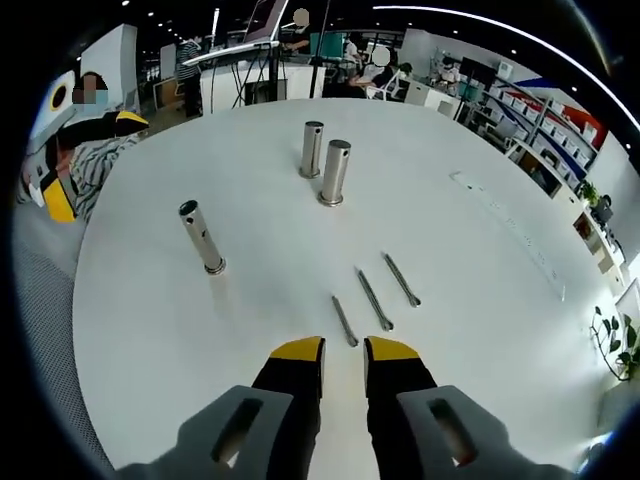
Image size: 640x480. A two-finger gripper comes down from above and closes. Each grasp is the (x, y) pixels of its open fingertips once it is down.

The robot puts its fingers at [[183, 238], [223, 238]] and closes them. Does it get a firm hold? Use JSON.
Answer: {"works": true}

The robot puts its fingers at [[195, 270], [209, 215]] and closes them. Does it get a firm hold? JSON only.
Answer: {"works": true}

